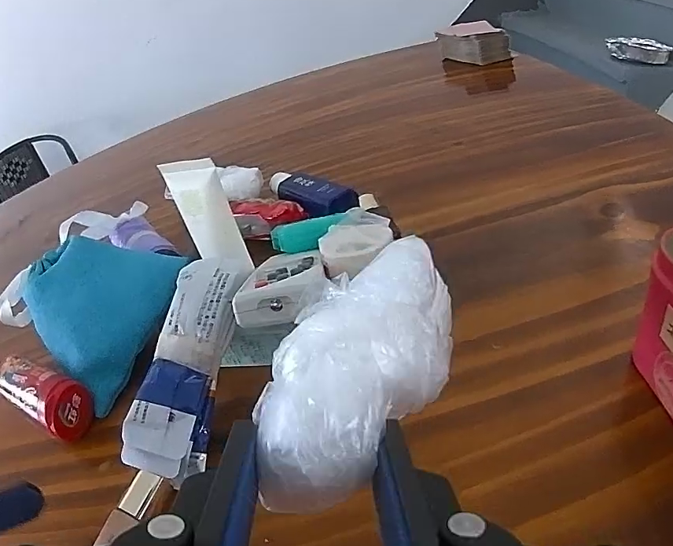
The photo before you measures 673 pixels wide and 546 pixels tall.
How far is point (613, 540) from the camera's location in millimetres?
129

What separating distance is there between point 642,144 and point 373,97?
330mm

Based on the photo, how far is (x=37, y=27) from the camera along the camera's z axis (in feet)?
5.141

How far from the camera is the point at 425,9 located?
1.729 meters

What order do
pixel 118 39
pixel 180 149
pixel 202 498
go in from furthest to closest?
pixel 118 39, pixel 180 149, pixel 202 498

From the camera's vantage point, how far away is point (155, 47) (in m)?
1.716

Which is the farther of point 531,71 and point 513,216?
point 531,71

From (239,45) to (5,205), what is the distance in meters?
1.286

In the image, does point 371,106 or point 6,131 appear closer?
point 371,106

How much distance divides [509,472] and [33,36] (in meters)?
2.243

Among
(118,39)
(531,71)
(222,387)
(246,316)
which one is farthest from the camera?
(118,39)

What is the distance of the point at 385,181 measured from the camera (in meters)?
0.375

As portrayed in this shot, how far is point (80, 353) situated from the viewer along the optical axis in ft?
0.811

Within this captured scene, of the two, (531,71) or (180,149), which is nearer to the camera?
(531,71)

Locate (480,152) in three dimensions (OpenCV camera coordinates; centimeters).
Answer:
(12.0, -10.2, 38.2)

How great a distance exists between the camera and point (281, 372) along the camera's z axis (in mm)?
118

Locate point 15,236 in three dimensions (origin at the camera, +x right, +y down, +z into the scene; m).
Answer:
(-0.454, -0.060, 0.579)

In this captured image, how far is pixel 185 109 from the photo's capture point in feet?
6.188

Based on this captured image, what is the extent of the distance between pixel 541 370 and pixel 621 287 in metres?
0.074

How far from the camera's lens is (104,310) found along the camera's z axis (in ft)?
0.842

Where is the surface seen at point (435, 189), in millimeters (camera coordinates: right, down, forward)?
(73, -61, 347)

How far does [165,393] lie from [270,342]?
57mm
